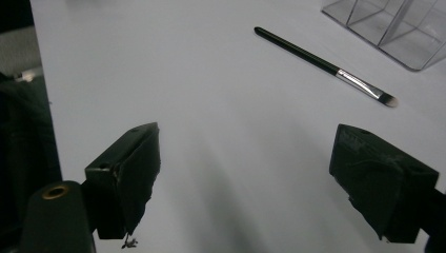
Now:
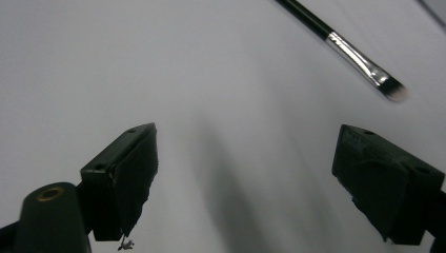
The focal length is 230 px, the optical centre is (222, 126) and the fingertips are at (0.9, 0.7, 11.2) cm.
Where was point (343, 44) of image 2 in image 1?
[349, 76]
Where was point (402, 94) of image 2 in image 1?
[395, 102]
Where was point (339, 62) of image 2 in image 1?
[348, 87]
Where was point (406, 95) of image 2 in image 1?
[398, 102]
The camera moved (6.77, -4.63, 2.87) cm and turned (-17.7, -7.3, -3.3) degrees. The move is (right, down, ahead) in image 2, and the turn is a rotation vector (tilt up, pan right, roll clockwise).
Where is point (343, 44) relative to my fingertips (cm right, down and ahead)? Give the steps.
In image 1: (349, 76)
Lens distortion: small
Without the rotation = (349, 76) rotated by (17.7, 7.3, 3.3) degrees = (417, -5)
Disparity in x = 417 - 343 = 74 px
Pixels from centre = 417 - 222 = 195 px
Depth = (focal length × move right - pixels from centre × move ahead) / disparity = (230 × 6.77 - 195 × 2.87) / 74 = (1557.1 - 559.65) / 74 = 997.45 / 74 = 13.5 cm
Right of the camera = (x - centre x) × depth / focal length = (343 - 222) × 13.5 / 230 = 7.1 cm
Down from the camera = (y - centre y) × depth / focal length = (44 - 126) × 13.5 / 230 = -4.8 cm
From the fingertips = (right, down, depth) - fingertips = (7.1, -4.8, 13.5) - (0.9, 0.7, 11.2) = (6.2, -5.5, 2.3) cm
Is that point where the fingertips would close? no
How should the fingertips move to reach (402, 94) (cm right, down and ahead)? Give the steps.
In image 1: (395, 102)
Lens distortion: small
Without the rotation = (395, 102) rotated by (17.7, 7.3, 3.3) degrees = (468, 31)
Disparity in x = 468 - 402 = 66 px
Pixels from centre = 468 - 222 = 246 px
Depth = (focal length × move right - pixels from centre × move ahead) / disparity = (230 × 6.77 - 246 × 2.87) / 66 = (1557.1 - 706.02) / 66 = 851.08 / 66 = 12.9 cm
Right of the camera = (x - centre x) × depth / focal length = (402 - 222) × 12.9 / 230 = 10.1 cm
Down from the camera = (y - centre y) × depth / focal length = (94 - 126) × 12.9 / 230 = -1.8 cm
From the fingertips = (right, down, depth) - fingertips = (10.1, -1.8, 12.9) - (0.9, 0.7, 11.2) = (9.2, -2.5, 1.7) cm
Is that point where the fingertips would close? no
